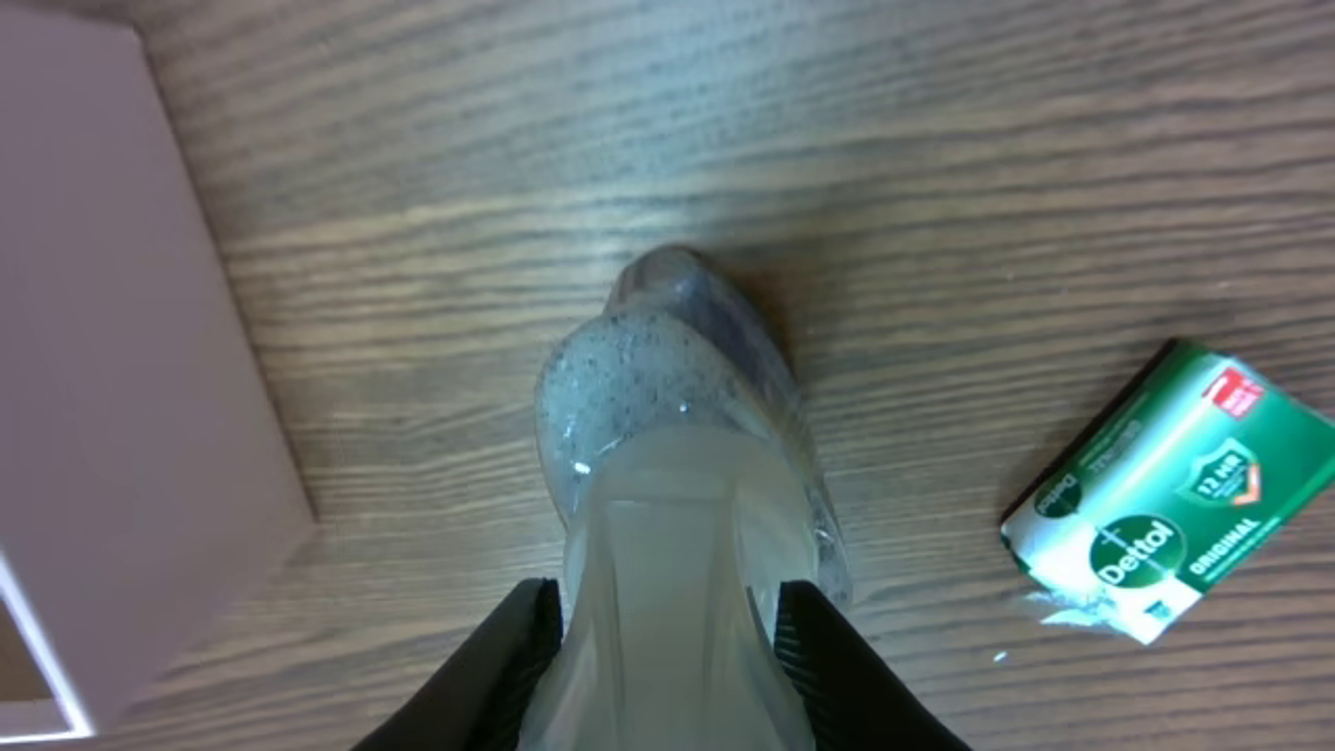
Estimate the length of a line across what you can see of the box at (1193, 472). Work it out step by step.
Actual size ~ 8.8 cm
Edge pixels: (1068, 604), (1275, 387)
Size in the image = sqrt((1275 - 1068)**2 + (604 - 387)**2) = 300 px
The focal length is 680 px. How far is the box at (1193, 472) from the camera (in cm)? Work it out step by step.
Distance from the camera = focal length * actual size / size in the image = 680 * 8.8 / 300 = 19.9 cm
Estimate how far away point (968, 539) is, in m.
0.246
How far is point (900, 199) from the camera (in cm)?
21.2
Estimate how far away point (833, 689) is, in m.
0.066
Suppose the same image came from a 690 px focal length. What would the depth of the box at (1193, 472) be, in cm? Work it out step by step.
Distance from the camera = focal length * actual size / size in the image = 690 * 8.8 / 300 = 20.2 cm
